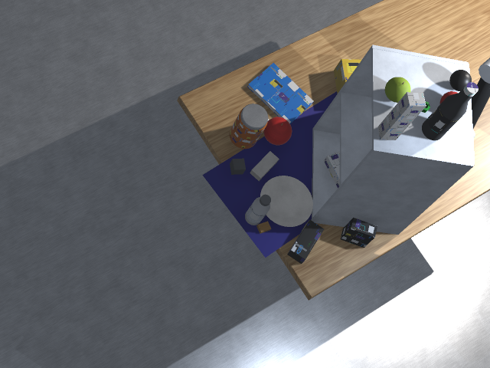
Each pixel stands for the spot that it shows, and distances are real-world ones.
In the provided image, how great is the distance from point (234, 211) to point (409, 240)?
1201 millimetres

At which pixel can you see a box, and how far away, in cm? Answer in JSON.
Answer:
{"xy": [358, 232], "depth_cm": 301.6}

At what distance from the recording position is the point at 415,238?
403.7cm

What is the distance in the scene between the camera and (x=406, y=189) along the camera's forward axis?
284.7 centimetres

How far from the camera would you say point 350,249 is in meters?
3.08

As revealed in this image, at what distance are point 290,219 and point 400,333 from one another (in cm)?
101.6

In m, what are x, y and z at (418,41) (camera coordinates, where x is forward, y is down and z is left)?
(3.448, -0.465, -0.568)

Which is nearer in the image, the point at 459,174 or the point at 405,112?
the point at 405,112

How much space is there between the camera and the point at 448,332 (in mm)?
3914

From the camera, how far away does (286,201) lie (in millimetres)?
3085

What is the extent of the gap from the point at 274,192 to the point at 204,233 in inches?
30.81

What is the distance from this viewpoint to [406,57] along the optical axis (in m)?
2.78

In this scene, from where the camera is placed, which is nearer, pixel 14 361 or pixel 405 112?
pixel 405 112

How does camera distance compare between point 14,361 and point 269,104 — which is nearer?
point 269,104

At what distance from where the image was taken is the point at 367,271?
12.888 ft

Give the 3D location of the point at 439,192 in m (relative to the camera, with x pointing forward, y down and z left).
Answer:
(2.857, 0.024, -0.529)

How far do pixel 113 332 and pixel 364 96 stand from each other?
1.24 m

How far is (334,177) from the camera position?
313.8 cm
